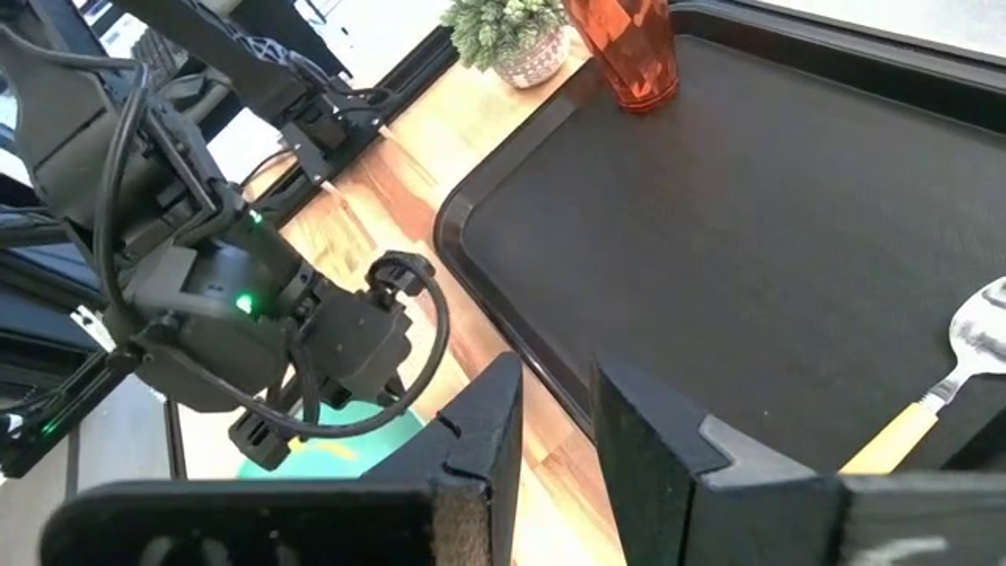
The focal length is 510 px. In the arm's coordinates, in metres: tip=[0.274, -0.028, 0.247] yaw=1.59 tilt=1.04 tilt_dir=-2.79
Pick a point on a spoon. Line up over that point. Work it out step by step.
Spoon: at (980, 319)
Where the gripper would land: (741, 532)
Offset right in the picture ~ 0.151 m
Offset up in the picture ~ 0.096 m
Picture right, in the arm's axes = (cos(yaw), sin(yaw)) = (cos(1.59), sin(1.59)) = (-0.019, 1.000)
Picture up, in the arm's axes = (-sin(yaw), cos(yaw)) = (-1.000, -0.019)
Move = offset right * picture right + offset up * picture up = 0.151 * (-0.019, 1.000) + 0.096 * (-1.000, -0.019) = (-0.099, 0.149) m
New position = tip + move = (0.274, -0.028) + (-0.099, 0.149) = (0.175, 0.121) m
Length of the move = sqrt((-0.099)**2 + 0.149**2) = 0.179 m
Lined up to begin with (within 0.02 m)? 0.179 >= 0.02, so no
